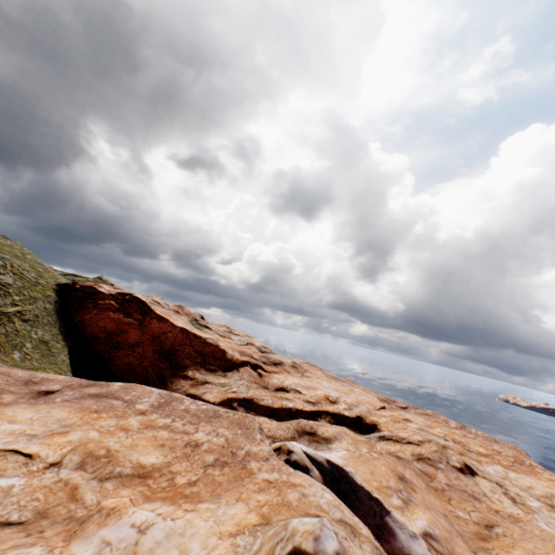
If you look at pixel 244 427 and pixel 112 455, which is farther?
pixel 244 427

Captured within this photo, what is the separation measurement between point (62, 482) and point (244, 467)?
8.21 m

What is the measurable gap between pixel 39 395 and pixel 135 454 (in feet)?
29.0

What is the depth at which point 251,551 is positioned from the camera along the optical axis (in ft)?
32.7

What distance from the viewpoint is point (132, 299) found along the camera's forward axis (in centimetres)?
3500

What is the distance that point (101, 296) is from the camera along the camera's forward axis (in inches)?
1377

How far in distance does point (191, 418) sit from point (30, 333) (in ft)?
68.0

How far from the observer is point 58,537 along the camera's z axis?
9734 millimetres

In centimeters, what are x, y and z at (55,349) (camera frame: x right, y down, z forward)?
(-2211, 720, 2758)

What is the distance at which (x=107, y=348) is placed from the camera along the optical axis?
106ft

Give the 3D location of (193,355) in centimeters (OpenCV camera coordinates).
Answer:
(-1063, 986, 3525)

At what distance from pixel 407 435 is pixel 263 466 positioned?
18400 mm

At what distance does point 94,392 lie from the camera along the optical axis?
19.0m

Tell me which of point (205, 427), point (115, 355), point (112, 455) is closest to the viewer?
point (112, 455)

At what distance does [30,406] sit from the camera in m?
16.6

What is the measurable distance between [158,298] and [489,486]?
47470mm

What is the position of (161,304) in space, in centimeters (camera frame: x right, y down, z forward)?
(-1945, 459, 4662)

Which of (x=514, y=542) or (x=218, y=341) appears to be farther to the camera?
(x=218, y=341)

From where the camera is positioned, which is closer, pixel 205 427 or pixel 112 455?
pixel 112 455

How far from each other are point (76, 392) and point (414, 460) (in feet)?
86.4

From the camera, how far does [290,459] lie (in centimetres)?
1605

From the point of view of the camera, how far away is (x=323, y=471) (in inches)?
653

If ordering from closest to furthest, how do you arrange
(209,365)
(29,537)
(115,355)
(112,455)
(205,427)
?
1. (29,537)
2. (112,455)
3. (205,427)
4. (115,355)
5. (209,365)
